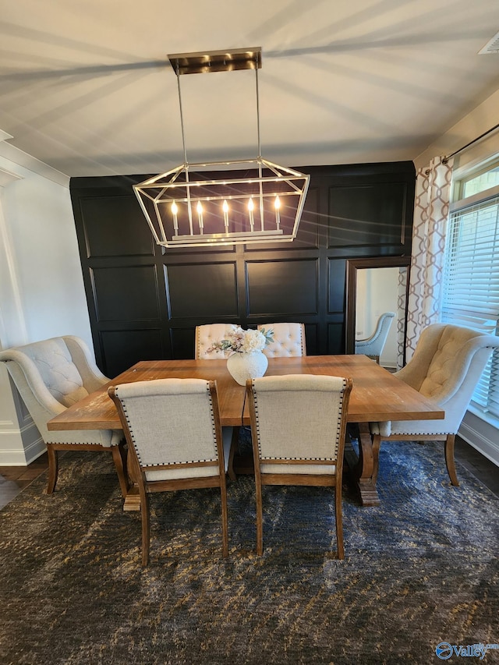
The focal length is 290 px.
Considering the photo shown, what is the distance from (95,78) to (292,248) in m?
2.16

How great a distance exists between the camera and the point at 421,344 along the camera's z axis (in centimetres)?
219

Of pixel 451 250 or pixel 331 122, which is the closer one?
pixel 331 122

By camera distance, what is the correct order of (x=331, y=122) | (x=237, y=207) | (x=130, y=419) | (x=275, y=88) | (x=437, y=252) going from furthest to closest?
(x=237, y=207), (x=437, y=252), (x=331, y=122), (x=275, y=88), (x=130, y=419)

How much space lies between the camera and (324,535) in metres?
1.60

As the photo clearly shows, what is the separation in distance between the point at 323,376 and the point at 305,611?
3.37 ft

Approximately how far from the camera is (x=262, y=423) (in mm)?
1343

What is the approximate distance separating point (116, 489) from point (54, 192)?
2948 mm

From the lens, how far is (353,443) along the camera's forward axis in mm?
2484

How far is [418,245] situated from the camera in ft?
9.32

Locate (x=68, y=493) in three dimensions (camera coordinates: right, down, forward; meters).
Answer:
(-1.27, 1.13, 2.01)

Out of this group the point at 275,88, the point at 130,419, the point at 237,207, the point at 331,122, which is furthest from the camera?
the point at 237,207

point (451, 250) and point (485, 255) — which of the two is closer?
point (485, 255)

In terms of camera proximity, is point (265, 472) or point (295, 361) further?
point (295, 361)

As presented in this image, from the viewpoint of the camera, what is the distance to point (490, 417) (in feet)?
7.52

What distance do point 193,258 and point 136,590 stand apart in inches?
111

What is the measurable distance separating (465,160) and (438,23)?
1.38 meters

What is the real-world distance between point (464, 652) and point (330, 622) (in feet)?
1.61

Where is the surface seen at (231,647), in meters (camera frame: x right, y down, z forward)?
(-0.07, 1.25, 1.13)

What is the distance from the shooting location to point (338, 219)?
10.4 feet

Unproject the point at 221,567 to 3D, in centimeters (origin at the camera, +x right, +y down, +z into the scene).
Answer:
(-14, 118, 144)

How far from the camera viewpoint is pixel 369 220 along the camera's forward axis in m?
3.17

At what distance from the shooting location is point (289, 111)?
80.5 inches
